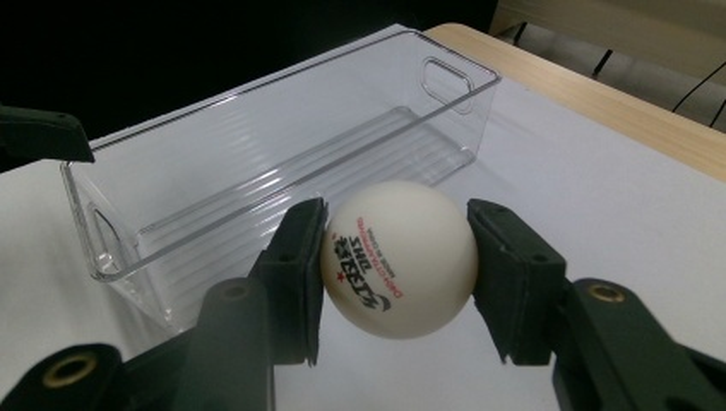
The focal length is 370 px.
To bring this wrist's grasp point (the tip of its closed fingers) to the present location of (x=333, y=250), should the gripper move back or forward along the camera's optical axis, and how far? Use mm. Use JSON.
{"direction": "back", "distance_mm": 26}

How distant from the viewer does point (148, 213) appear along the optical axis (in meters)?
0.256

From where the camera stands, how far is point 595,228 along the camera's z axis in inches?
9.83

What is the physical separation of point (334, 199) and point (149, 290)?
0.102 m

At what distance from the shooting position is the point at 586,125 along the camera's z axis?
12.71 inches

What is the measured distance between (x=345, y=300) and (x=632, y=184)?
283 mm

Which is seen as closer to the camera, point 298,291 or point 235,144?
point 298,291

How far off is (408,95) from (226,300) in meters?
0.299

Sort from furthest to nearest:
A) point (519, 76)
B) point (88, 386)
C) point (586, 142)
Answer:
point (519, 76), point (586, 142), point (88, 386)

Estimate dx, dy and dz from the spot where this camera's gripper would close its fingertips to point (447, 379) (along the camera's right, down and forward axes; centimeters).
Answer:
(3.5, 8.3, 7.9)

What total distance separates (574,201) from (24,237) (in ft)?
1.296

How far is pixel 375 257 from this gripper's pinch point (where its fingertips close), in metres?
0.033

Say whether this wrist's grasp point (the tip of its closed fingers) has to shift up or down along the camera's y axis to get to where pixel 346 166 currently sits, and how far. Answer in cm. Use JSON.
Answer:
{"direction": "up", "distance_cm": 2.7}

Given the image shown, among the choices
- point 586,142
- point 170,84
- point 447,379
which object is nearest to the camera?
point 447,379

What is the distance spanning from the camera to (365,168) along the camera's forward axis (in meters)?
0.212

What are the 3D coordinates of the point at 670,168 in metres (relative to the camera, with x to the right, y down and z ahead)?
(0.237, -0.028, 0.284)

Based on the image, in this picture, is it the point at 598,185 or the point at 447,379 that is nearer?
the point at 447,379

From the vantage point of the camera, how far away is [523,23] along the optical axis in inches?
73.19

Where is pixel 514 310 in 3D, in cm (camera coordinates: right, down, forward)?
(3.0, 2.1, 7.3)

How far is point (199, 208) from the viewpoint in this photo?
27.2cm

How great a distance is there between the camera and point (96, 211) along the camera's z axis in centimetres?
20.2

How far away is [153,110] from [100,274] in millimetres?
832

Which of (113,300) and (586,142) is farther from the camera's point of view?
(586,142)

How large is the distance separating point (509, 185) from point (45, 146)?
282mm

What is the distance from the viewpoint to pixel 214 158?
263mm

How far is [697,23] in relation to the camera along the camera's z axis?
1070mm

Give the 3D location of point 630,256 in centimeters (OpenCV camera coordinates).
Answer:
(17.0, 3.2, 23.4)
